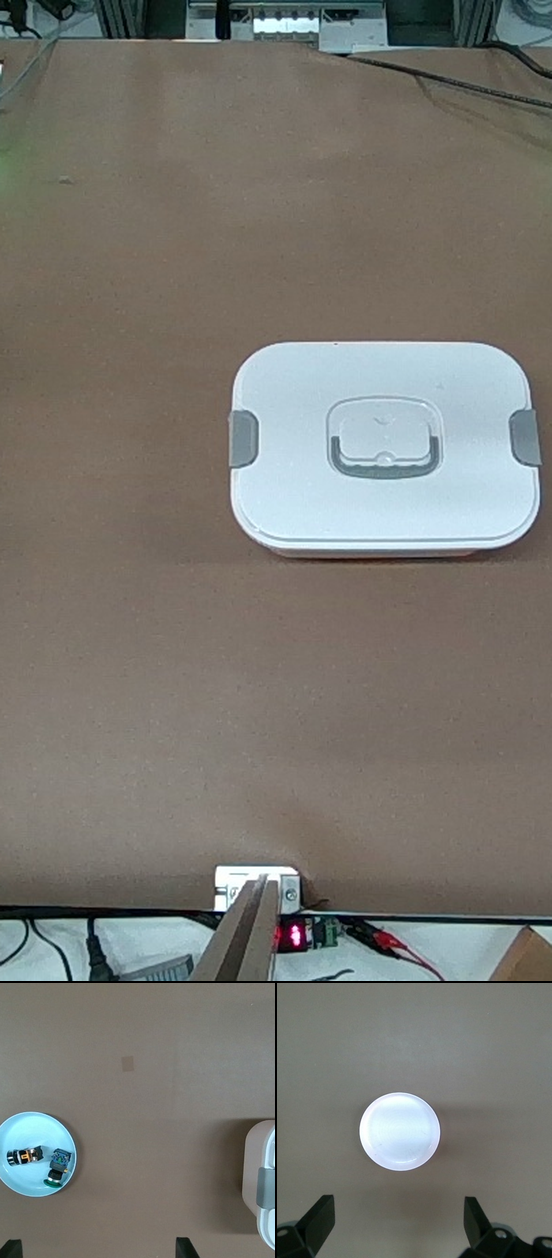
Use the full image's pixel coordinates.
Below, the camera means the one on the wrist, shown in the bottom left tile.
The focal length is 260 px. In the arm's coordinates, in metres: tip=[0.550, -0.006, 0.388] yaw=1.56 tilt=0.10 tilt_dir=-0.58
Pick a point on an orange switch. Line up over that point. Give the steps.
Orange switch: pixel (25, 1156)
Spot straight below the gripper: (123, 1142)
Offset right in the picture ≈ -0.200 m
Offset up in the picture ≈ -0.023 m
Picture right, in the arm's axes = (cos(yaw), sin(yaw)) = (cos(1.56), sin(1.56)) = (0.011, 1.000)
Picture up, in the arm's axes = (-sin(yaw), cos(yaw)) = (-1.000, 0.011)
Move = offset right * picture right + offset up * picture up = -0.200 * (0.011, 1.000) + (-0.023) * (-1.000, 0.011) = (0.021, -0.200) m
Target = tip + move = (0.550, -0.006) + (0.021, -0.200) = (0.571, -0.206) m
Distance to move = sqrt(0.021^2 + (-0.200)^2) = 0.201 m
Already lined up (within 0.02 m)? 0.201 >= 0.02, so no
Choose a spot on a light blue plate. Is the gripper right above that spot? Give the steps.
Light blue plate: pixel (27, 1129)
Spot straight below the gripper: (123, 1142)
Offset right in the picture ≈ -0.204 m
Offset up in the picture ≈ 0.030 m
Picture right, in the arm's axes = (cos(yaw), sin(yaw)) = (cos(1.56), sin(1.56)) = (0.011, 1.000)
Picture up, in the arm's axes = (-sin(yaw), cos(yaw)) = (-1.000, 0.011)
Move = offset right * picture right + offset up * picture up = -0.204 * (0.011, 1.000) + 0.030 * (-1.000, 0.011) = (-0.032, -0.204) m
Target = tip + move = (0.550, -0.006) + (-0.032, -0.204) = (0.518, -0.210) m
Distance to move = sqrt((-0.032)^2 + (-0.204)^2) = 0.206 m
Lined up (within 0.02 m)? 0.206 >= 0.02, so no
